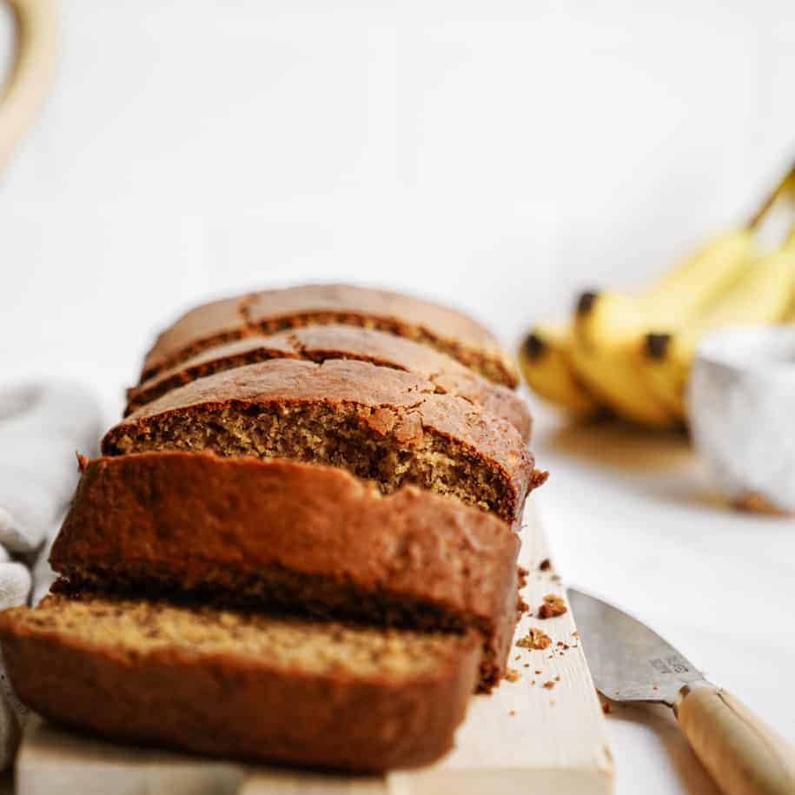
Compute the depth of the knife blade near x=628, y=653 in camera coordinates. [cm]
It's 63.1 cm away.
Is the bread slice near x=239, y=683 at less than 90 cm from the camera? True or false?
True
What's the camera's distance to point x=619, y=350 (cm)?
I'd say 88.8 cm.
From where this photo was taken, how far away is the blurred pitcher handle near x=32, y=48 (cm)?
The blurred pitcher handle near x=32, y=48 sits about 88.2 cm away.
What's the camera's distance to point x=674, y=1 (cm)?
Depth: 101.7 cm.
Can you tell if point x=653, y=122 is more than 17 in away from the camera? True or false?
True
